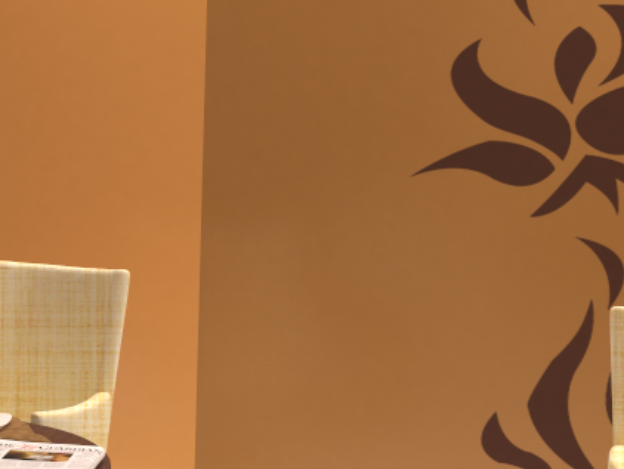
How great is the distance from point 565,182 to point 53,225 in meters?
1.74

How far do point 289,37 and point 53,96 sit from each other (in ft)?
2.83

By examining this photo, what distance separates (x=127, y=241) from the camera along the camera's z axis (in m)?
4.43

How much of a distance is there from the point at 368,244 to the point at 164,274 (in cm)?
72

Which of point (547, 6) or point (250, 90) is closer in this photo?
point (547, 6)

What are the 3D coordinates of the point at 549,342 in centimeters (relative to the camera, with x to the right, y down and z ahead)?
(72, 33, 403)

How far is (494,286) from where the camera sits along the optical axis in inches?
160

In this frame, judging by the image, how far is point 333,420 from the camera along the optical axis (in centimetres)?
426

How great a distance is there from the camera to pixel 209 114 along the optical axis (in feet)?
14.1

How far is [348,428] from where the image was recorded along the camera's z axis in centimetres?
425

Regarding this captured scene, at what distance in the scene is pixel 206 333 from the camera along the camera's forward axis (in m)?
4.37

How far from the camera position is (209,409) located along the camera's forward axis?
439cm

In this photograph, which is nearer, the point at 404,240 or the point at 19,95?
the point at 404,240

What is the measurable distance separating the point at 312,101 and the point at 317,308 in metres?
0.66

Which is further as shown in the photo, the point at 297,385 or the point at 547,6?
the point at 297,385

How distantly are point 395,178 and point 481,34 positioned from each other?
51 cm

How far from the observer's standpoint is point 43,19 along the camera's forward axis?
445 centimetres

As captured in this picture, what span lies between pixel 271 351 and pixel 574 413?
989mm

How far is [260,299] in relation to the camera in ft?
14.1

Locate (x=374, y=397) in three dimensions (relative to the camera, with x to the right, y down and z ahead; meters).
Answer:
(0.20, 0.52, 4.21)

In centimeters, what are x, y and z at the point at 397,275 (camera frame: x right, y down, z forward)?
(27, 13, 416)
